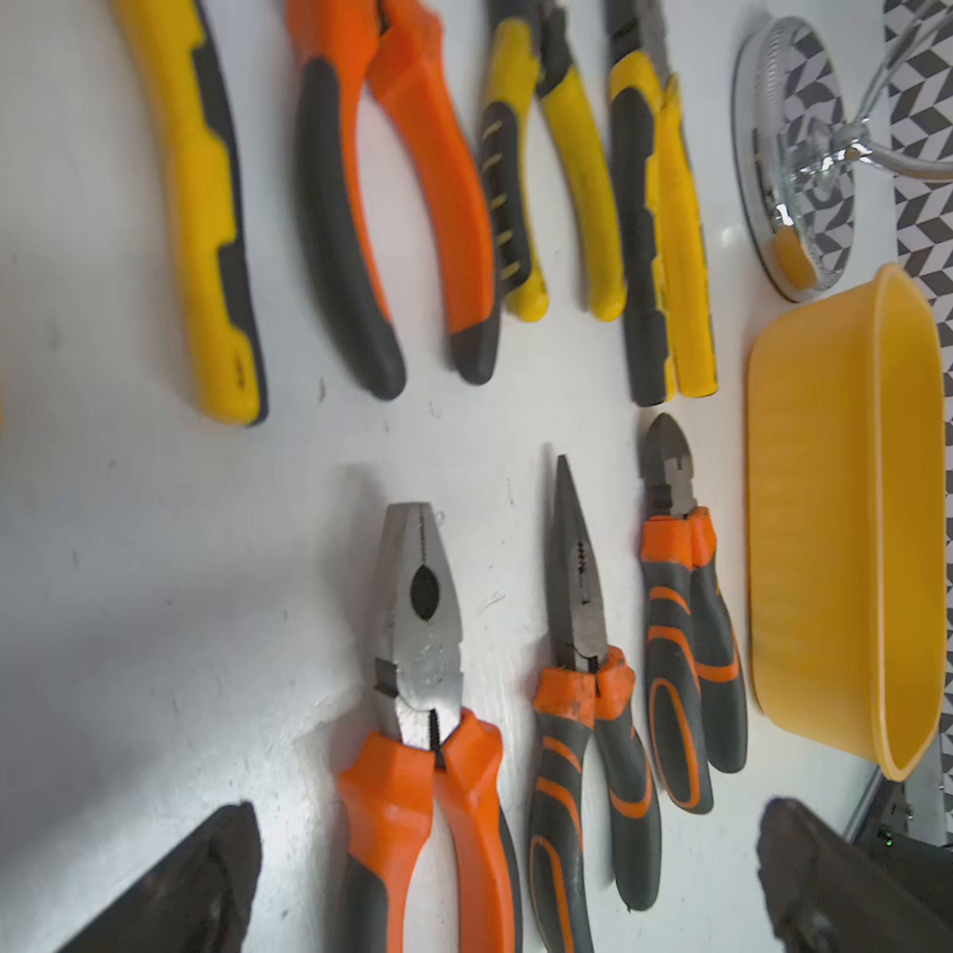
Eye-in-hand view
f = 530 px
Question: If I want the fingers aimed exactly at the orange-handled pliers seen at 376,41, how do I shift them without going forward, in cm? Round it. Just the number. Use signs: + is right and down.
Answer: -3, -12

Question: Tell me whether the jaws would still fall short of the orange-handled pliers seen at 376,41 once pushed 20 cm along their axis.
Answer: No

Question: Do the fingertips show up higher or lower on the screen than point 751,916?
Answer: Higher

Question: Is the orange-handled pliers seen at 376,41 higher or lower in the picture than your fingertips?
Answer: Higher

